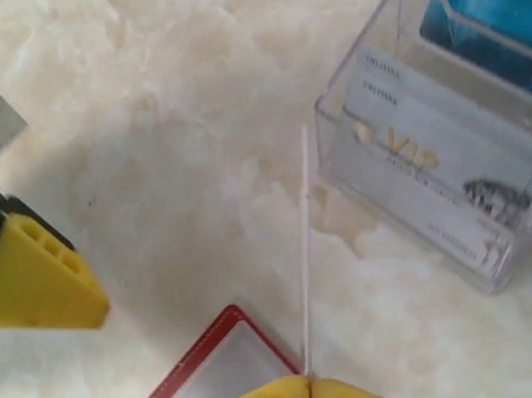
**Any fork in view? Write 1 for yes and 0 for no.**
0

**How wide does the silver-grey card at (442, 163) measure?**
Around 9.1 cm across.

